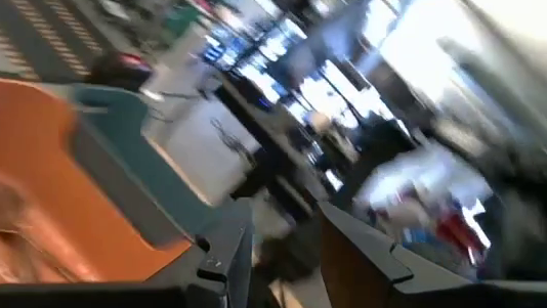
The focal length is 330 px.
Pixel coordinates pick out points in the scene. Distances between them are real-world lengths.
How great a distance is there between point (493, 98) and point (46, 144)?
4.077 m

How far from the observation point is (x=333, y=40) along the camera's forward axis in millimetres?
1217

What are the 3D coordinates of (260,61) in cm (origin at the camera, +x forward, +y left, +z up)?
(111.1, 4.4, 30.7)

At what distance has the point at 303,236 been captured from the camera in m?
0.533

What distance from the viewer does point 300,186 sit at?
1.101 meters

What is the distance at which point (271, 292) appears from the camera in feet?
1.861

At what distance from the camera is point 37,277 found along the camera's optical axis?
310mm

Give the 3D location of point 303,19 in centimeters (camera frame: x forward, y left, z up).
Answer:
(111.6, -9.9, 44.7)

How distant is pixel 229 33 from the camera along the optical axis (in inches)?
132.56

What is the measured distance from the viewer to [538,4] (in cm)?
319.2

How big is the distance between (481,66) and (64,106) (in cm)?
400.4

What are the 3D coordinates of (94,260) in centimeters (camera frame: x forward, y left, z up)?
(37.3, 20.9, -12.4)

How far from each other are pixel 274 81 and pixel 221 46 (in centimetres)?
237.0

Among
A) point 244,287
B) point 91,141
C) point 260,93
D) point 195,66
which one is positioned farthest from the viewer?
point 195,66

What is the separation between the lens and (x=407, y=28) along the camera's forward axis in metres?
3.517

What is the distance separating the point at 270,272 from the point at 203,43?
3.133 meters

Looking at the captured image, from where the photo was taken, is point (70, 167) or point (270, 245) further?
point (270, 245)

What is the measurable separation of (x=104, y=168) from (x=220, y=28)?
129.05 inches

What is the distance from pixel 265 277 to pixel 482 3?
12.543 feet

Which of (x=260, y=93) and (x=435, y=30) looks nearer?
(x=260, y=93)

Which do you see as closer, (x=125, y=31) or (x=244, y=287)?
(x=244, y=287)

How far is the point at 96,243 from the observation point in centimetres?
37.5

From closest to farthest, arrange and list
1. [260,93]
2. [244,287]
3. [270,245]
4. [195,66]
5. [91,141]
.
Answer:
1. [244,287]
2. [91,141]
3. [270,245]
4. [260,93]
5. [195,66]
